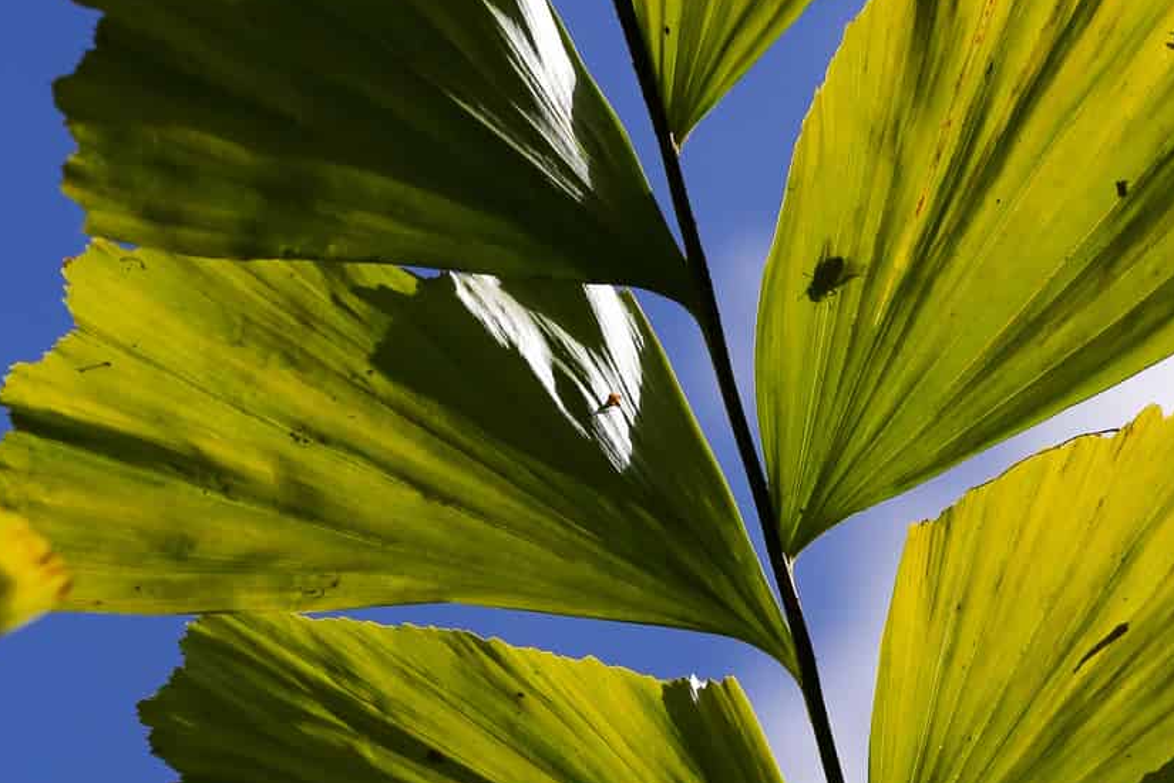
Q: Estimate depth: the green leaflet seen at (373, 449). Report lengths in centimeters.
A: Around 45.4 cm.
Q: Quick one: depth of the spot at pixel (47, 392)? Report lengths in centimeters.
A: Around 43.2 cm.
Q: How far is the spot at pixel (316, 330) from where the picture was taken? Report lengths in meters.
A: Around 0.449 m.
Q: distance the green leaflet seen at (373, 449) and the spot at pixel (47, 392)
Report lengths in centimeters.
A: Around 6.1 cm.
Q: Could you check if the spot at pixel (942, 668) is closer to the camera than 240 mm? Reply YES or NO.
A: NO.
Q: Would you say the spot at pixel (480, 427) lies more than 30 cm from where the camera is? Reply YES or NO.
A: YES.
